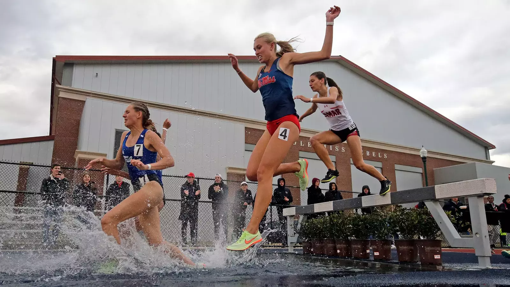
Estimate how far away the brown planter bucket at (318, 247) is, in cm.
672.7
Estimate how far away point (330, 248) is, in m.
6.387
